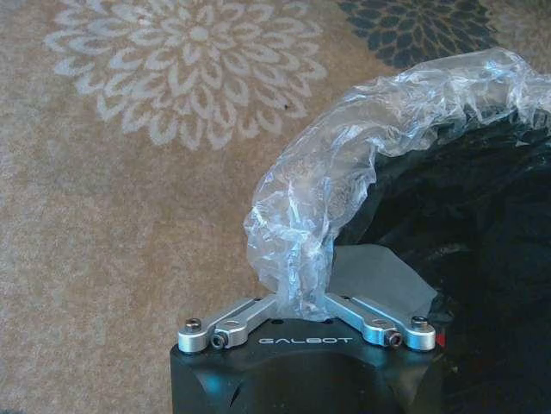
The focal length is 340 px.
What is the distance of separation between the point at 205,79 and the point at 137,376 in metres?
0.444

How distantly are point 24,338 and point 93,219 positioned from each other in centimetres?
15.7

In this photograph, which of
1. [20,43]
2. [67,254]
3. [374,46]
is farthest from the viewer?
[374,46]

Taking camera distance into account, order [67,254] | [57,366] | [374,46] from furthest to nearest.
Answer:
[374,46]
[67,254]
[57,366]

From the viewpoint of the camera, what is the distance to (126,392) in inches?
15.72

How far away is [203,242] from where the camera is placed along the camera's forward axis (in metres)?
0.474

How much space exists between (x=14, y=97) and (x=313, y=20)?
1.702 ft

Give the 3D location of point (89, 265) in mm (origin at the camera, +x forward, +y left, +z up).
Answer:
(433, 241, -68)

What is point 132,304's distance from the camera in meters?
0.430

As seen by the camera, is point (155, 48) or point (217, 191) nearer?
point (217, 191)

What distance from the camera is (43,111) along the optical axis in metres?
0.480

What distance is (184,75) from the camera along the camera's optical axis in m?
0.549

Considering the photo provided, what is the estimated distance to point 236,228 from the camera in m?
0.491

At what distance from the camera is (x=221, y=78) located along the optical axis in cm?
56.4

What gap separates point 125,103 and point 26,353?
0.356 m

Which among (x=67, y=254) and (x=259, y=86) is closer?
(x=67, y=254)

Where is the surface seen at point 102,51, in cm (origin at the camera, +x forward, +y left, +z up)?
(53.0, 27.5, 25.3)

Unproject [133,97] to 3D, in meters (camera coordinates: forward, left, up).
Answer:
(0.517, 0.221, 0.175)

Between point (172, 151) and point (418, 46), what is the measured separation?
545 millimetres

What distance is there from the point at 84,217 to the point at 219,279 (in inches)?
7.75

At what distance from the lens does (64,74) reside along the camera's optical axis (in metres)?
0.504

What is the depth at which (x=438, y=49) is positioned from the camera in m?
0.701
